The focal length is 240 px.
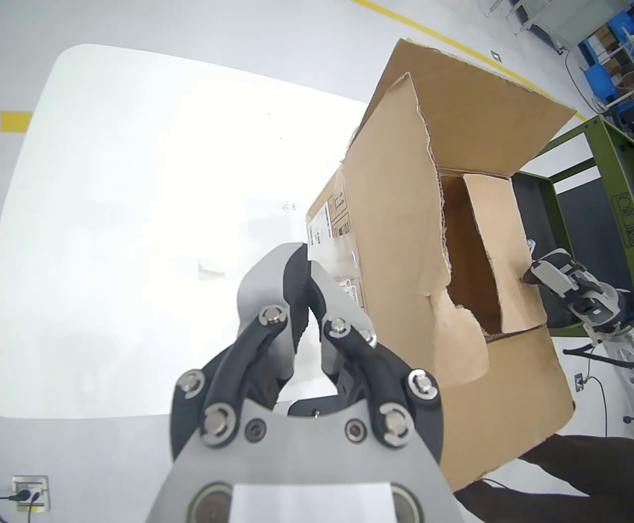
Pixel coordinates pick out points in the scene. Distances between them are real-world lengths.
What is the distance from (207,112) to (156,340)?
383mm

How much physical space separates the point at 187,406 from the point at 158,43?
162.5cm

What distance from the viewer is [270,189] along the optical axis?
41.3 cm

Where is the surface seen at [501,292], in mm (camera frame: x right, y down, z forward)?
(256, 38, 302)

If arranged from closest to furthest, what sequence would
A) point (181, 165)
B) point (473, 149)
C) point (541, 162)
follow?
point (473, 149) < point (181, 165) < point (541, 162)

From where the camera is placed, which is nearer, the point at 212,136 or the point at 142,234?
the point at 142,234

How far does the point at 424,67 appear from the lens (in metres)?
0.19

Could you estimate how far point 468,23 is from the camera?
2.14 meters

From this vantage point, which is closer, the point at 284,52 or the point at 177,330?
the point at 177,330

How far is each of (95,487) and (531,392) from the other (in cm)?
59.9

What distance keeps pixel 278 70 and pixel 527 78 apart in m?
2.95

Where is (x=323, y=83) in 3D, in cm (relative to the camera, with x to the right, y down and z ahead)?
(8.6, -104.1, 132.9)

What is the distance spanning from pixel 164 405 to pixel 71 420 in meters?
0.14

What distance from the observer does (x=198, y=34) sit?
112.1 cm

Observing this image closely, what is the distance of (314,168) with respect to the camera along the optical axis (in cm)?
45.1

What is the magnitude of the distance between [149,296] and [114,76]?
14.89 inches

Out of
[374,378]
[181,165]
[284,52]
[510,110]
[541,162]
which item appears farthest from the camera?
[541,162]

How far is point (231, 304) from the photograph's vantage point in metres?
0.35

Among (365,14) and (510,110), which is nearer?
(510,110)

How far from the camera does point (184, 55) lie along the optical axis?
1.07 metres

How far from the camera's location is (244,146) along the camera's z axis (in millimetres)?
414

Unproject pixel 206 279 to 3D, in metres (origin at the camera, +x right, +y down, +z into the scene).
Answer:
(-0.152, 0.023, 0.351)

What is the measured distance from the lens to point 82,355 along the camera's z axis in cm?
28.5
